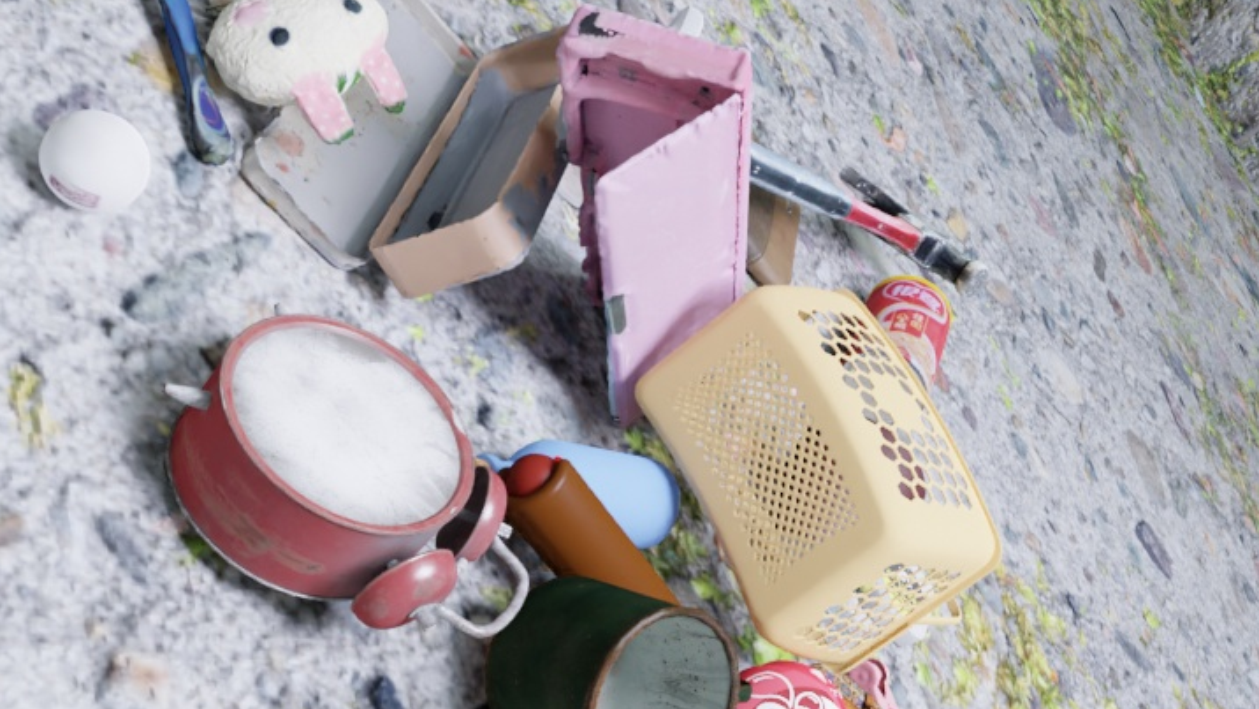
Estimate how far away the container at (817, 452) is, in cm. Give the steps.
Edges: (734, 304), (907, 630)
Actual span ≈ 19.9 cm
Apparent span = sqrt((907 - 734)^2 + (630 - 304)^2) = 369 px
Focal length ≈ 1610 px
Distance from the camera = focal length * actual span / apparent span = 1610 * 19.9 / 369 = 86.8 cm
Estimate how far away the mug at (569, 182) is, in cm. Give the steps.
Edges: (697, 7), (565, 203)
Actual span ≈ 14.1 cm
Apparent span = sqrt((697 - 565)^2 + (203 - 7)^2) = 236 px
Distance from the camera = focal length * actual span / apparent span = 1610 * 14.1 / 236 = 96.2 cm
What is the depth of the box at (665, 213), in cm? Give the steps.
Edges: (627, 16), (627, 424)
Actual span ≈ 20.6 cm
Apparent span = 424 - 16 = 408 px
Distance from the camera = focal length * actual span / apparent span = 1610 * 20.6 / 408 = 81.3 cm
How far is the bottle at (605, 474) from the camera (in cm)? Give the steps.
Edges: (477, 454), (652, 548)
Actual span ≈ 9.7 cm
Apparent span = sqrt((652 - 477)^2 + (548 - 454)^2) = 199 px
Distance from the camera = focal length * actual span / apparent span = 1610 * 9.7 / 199 = 78.5 cm
